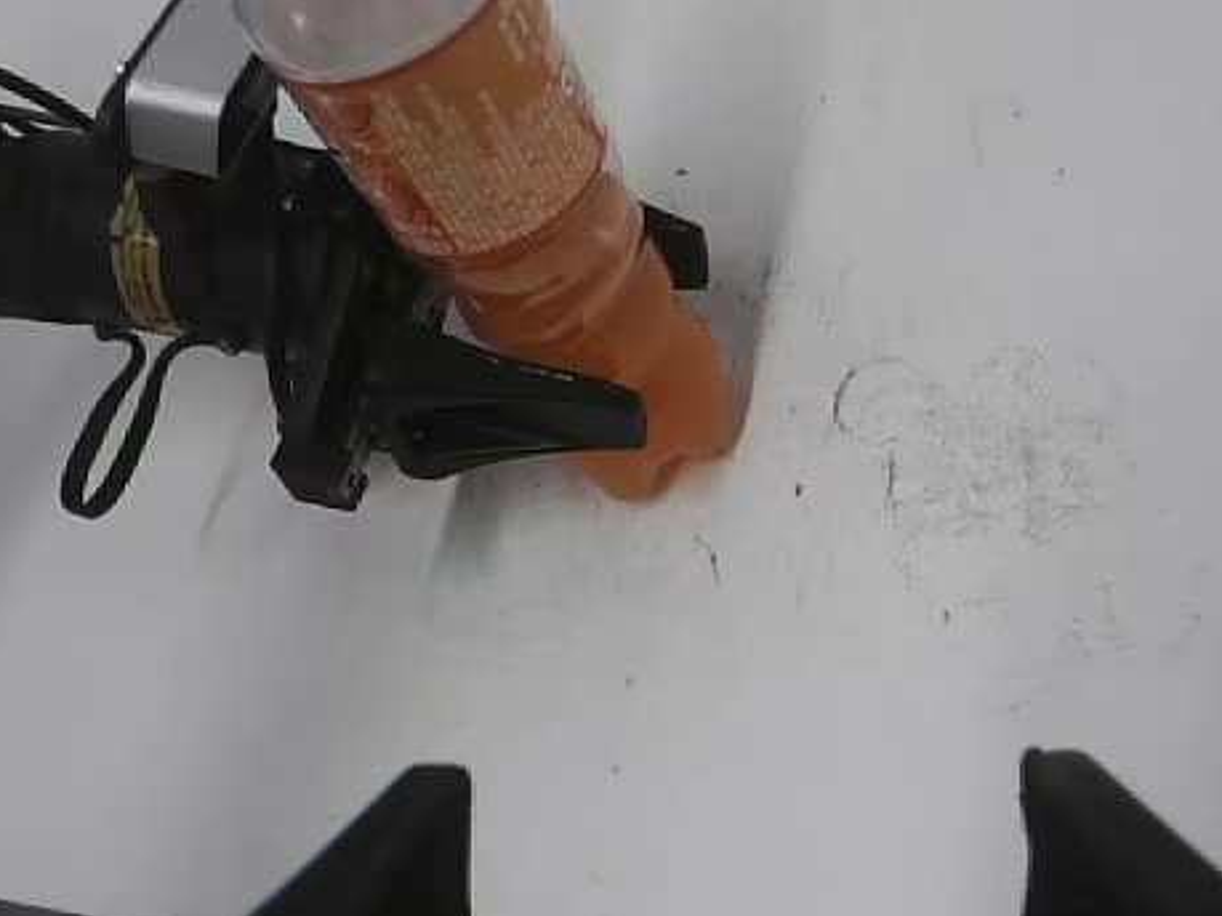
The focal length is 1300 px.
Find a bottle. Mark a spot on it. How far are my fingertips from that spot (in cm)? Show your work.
Where the fingertips would meet: pixel (747, 860), depth ≈ 12.1 cm
Bottle: pixel (501, 201), depth ≈ 28.1 cm
Forward = object depth - fingertip depth = 28.1 - 12.1 = 16.0 cm
Right of the fingertips ≈ -5.4 cm
Down from the fingertips ≈ -10.8 cm
Distance = √(forward² + right² + down²) = √(16.0² + (-5.4)² + (-10.8)²) = 20.0 cm
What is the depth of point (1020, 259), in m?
0.405
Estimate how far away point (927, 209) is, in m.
0.422
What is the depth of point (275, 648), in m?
0.430
